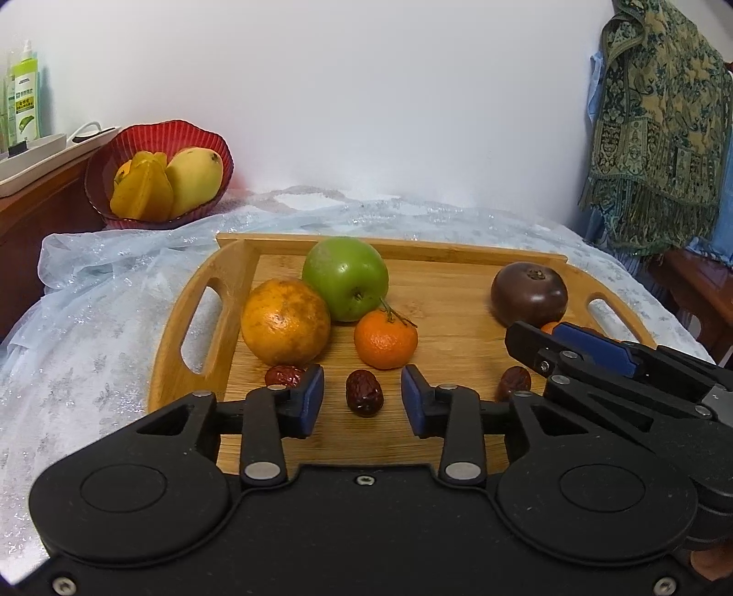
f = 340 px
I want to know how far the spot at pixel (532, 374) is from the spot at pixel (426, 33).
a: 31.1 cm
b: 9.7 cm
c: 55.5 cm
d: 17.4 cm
c
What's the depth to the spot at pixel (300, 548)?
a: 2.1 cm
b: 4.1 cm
b
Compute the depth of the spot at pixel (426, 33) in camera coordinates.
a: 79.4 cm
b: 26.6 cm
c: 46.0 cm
c
